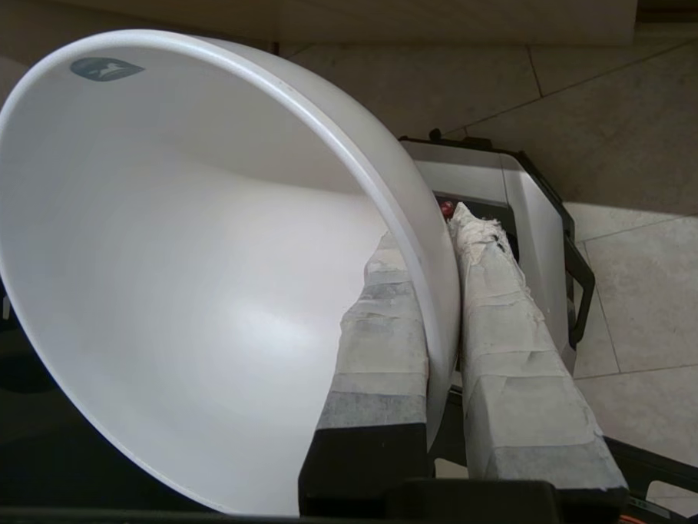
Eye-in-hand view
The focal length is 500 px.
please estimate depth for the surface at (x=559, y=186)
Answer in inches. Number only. 42.9
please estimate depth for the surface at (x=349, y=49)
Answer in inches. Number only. 49.1
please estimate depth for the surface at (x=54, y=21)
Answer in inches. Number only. 34.0
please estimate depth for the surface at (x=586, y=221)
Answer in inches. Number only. 42.6
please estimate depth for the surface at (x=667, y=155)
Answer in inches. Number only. 38.0
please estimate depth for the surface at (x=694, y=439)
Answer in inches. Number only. 42.8
